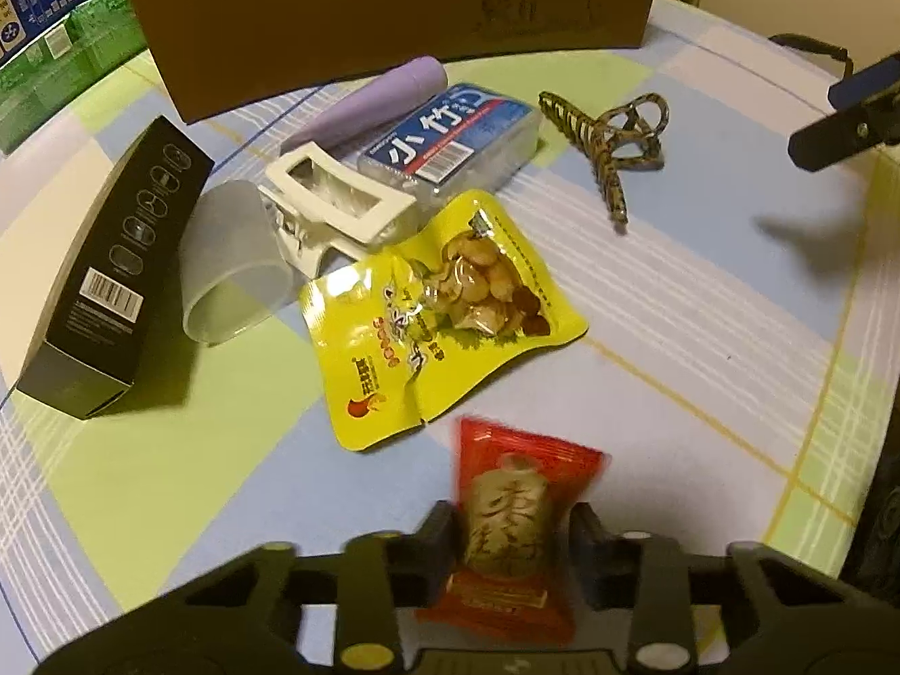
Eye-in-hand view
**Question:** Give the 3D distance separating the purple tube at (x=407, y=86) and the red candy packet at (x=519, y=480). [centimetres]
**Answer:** 22.8 cm

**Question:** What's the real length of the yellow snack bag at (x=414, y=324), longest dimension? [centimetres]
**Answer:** 9.6 cm

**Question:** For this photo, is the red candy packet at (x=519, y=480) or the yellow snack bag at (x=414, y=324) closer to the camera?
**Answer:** The red candy packet

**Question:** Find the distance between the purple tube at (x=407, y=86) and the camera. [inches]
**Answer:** 9.4 in

